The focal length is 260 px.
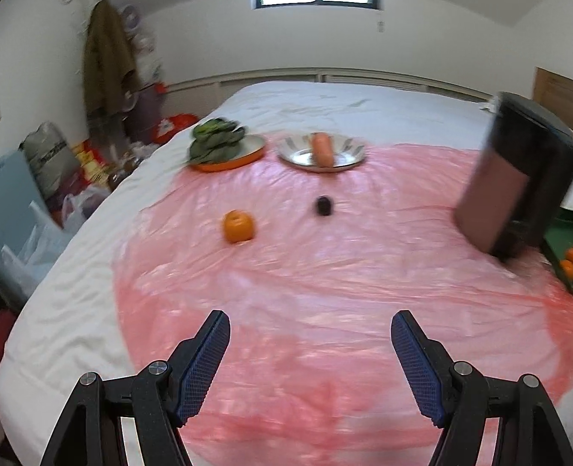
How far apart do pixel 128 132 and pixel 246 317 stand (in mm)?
2060

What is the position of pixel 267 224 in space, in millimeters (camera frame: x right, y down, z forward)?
(-27, -12, 370)

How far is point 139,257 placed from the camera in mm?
318

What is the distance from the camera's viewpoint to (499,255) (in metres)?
0.30

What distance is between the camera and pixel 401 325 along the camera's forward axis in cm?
9.8

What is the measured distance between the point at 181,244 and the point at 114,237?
137 millimetres

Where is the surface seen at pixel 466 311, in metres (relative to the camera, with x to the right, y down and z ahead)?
(0.189, 0.082, 0.222)

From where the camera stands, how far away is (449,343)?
0.640 ft

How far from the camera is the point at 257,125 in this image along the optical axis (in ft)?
2.29

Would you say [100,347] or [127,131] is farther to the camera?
[127,131]

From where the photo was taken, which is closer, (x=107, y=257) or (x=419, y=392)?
(x=419, y=392)

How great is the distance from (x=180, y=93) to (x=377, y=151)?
77.66 inches

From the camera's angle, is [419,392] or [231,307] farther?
[231,307]

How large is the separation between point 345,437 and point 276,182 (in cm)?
38.8

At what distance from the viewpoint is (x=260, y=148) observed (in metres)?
0.55

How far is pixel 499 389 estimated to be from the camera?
2.00 inches

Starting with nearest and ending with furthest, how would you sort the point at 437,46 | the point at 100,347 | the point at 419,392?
the point at 419,392, the point at 100,347, the point at 437,46

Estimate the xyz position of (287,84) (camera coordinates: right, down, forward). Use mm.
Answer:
(-10, -785, 1233)

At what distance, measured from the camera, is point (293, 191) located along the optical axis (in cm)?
42.5

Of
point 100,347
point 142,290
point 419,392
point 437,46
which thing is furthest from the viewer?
point 437,46

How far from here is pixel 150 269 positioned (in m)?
0.30

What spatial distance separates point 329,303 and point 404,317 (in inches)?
6.26

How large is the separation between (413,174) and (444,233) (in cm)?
16.8
